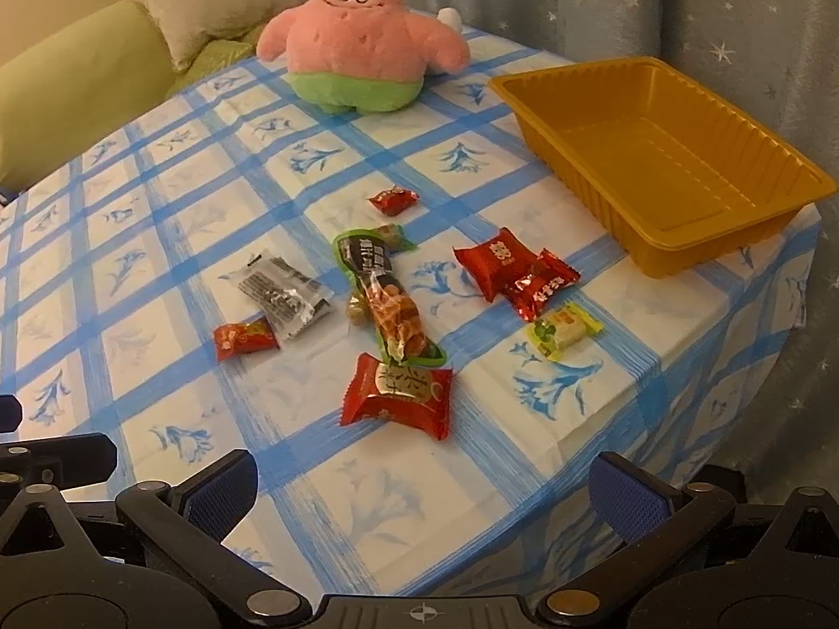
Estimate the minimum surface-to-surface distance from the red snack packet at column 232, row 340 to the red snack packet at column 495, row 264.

14 cm.

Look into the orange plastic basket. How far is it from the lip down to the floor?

6 cm.

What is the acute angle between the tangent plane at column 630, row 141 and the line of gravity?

89°.

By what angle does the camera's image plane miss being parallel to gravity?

50°.

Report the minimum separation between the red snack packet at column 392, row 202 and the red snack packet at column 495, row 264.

10 cm.

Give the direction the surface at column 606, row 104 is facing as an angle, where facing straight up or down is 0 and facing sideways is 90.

74°.

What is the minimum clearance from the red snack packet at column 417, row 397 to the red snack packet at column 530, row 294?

7 cm.

